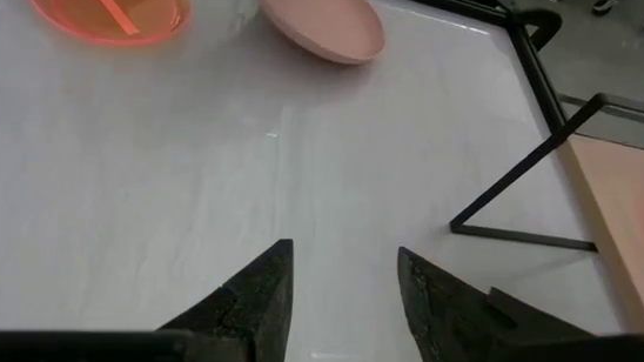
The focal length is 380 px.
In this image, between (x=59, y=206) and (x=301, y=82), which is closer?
(x=59, y=206)

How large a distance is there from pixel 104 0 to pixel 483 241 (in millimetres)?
480

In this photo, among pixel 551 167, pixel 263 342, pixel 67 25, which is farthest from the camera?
pixel 551 167

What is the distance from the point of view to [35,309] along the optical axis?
0.243 meters

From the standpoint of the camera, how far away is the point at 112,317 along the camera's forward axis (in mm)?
255

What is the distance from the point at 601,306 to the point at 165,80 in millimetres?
502

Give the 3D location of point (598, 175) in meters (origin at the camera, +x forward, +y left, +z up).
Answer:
(0.267, -0.188, 0.003)

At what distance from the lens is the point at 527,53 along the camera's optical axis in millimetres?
618

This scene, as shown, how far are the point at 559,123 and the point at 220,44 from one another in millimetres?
455

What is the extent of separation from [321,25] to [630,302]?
1.377 feet

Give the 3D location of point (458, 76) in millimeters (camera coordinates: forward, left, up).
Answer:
(548, -192, 146)

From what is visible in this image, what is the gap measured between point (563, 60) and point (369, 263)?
2808 mm

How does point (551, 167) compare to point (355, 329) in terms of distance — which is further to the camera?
point (551, 167)

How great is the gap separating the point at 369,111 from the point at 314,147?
0.096 metres

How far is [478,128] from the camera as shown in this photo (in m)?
0.498

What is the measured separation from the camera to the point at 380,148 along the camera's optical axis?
424 millimetres

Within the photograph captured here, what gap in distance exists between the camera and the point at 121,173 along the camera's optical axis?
313 millimetres

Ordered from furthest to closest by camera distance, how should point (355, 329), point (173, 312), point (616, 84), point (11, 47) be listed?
point (616, 84) → point (11, 47) → point (355, 329) → point (173, 312)

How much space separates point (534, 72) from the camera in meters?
0.595

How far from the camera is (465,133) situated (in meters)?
0.484

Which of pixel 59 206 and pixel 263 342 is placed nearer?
pixel 263 342

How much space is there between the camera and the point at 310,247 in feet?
1.091

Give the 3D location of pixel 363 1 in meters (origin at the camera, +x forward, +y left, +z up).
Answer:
(0.530, -0.057, 0.245)
